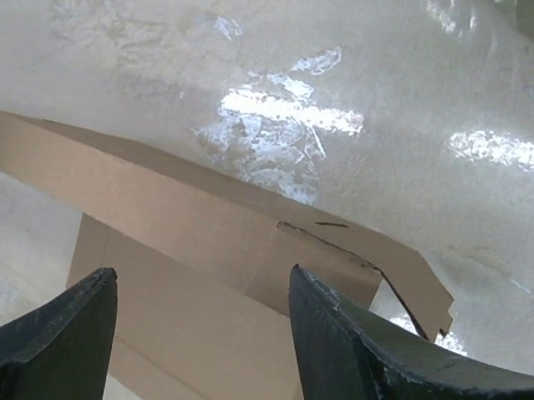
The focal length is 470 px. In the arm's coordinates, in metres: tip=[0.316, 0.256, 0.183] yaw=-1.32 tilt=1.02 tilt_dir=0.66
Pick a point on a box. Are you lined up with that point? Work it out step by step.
Box: pixel (202, 245)
Where the gripper would land if lowered straight down: (238, 268)
Offset right in the picture ≈ -0.016 m
Offset up in the picture ≈ 0.008 m
Picture right, in the arm's axes = (cos(yaw), sin(yaw)) = (cos(-1.32), sin(-1.32)) = (0.248, -0.969)
Picture up, in the arm's axes = (-sin(yaw), cos(yaw)) = (0.969, 0.248)
Move = offset right × picture right + offset up × picture up = -0.016 × (0.248, -0.969) + 0.008 × (0.969, 0.248) = (0.004, 0.017) m
Target = tip + move = (0.316, 0.256) + (0.004, 0.017) = (0.320, 0.273) m
Distance to move = √(0.004² + 0.017²) = 0.017 m
Lined up (within 0.02 m)? 0.017 < 0.02, so yes
